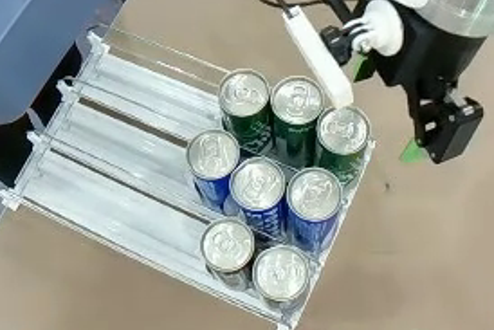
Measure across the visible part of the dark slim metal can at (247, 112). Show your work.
True size ≈ 4.7 cm
Edge pixels: (221, 114), (270, 111)
Apparent size = sqrt((270 - 221)^2 + (114 - 111)^2) = 49 px
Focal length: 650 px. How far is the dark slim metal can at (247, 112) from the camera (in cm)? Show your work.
Depth = focal length * true size / apparent size = 650 * 4.7 / 49 = 62.3 cm
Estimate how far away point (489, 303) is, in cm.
67.1
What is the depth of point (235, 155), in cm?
61.1
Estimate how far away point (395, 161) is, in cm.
74.0
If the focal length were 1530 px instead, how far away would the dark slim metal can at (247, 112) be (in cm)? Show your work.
Depth = focal length * true size / apparent size = 1530 * 4.7 / 49 = 146.8 cm
